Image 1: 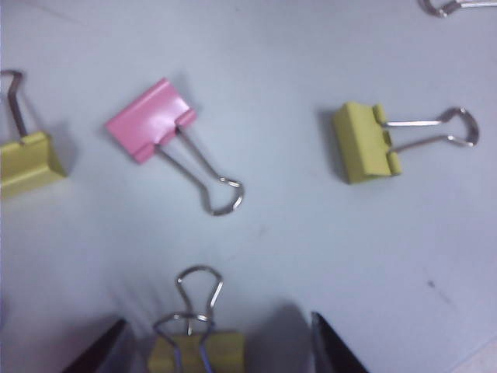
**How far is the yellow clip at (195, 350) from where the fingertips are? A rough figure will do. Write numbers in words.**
one centimetre

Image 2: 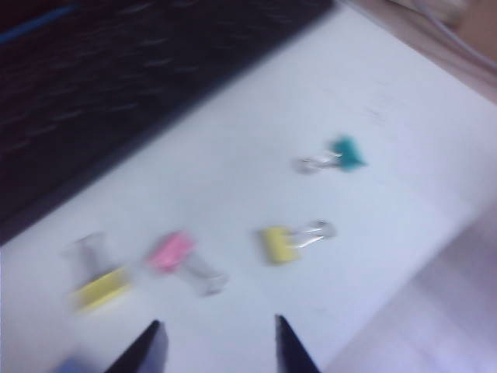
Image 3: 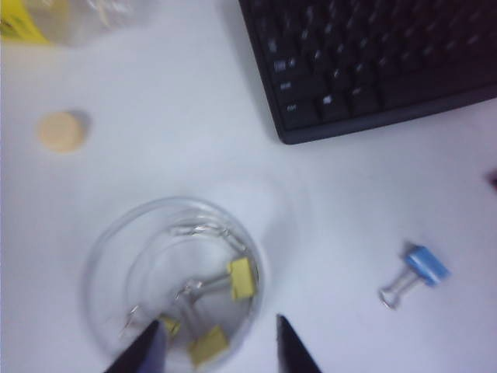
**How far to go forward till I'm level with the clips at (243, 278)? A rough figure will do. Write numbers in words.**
twelve centimetres

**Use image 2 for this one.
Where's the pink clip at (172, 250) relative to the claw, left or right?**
left

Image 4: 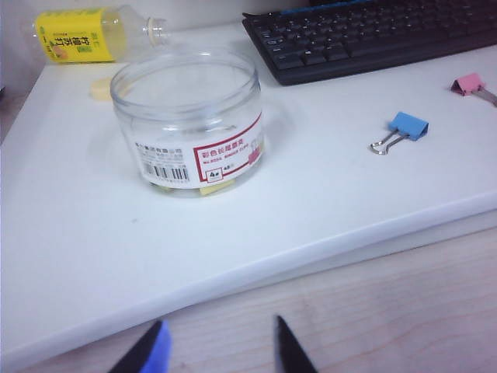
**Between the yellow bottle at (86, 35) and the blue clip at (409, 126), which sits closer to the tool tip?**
the blue clip

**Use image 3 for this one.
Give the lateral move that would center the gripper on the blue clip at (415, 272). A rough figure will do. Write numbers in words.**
twelve centimetres to the right

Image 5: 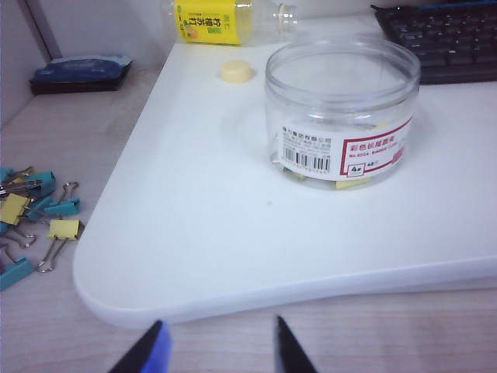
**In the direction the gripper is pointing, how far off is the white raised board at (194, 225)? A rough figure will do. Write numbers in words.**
twelve centimetres

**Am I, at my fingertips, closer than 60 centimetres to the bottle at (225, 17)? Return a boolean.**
true

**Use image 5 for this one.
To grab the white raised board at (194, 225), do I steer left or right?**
left

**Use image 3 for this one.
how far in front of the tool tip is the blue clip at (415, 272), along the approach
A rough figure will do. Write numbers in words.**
thirteen centimetres

